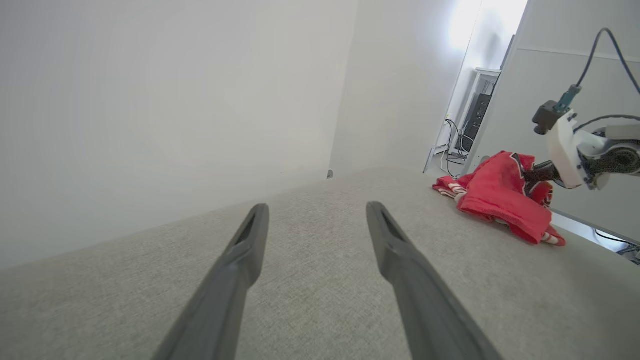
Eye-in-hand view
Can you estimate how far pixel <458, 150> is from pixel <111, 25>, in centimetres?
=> 232.6
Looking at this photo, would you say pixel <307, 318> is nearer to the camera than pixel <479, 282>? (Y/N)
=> Y
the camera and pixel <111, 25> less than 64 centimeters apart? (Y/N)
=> Y
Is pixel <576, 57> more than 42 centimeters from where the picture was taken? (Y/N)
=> Y
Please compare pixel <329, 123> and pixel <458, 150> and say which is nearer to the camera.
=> pixel <329, 123>
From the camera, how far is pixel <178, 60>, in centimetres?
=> 32.9
